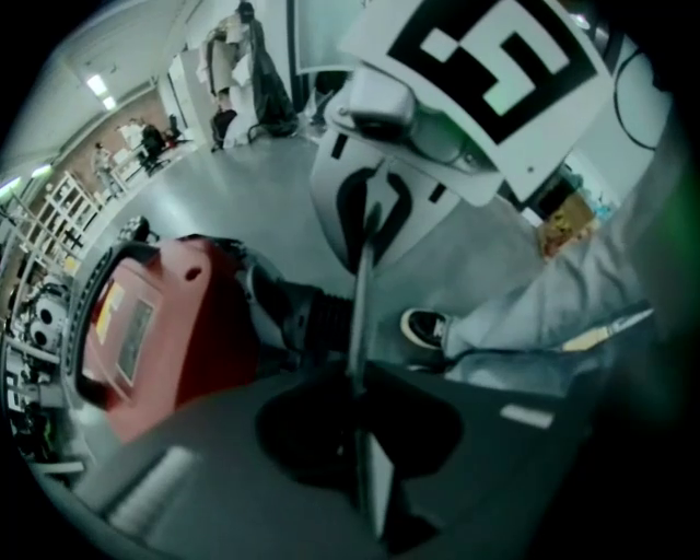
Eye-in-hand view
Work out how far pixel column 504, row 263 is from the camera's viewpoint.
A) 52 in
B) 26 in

B

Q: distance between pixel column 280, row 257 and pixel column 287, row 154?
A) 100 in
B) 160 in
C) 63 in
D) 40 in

D

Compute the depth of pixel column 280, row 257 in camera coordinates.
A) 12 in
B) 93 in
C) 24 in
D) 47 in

C

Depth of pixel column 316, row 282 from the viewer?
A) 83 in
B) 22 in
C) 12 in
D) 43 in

B

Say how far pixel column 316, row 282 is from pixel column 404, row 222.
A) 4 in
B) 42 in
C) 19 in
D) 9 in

C

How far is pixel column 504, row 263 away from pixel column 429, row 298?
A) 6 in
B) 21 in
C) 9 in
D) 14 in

B

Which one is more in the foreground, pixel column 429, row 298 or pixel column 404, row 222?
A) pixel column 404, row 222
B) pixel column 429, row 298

A

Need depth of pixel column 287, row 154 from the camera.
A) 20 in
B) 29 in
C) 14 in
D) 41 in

D

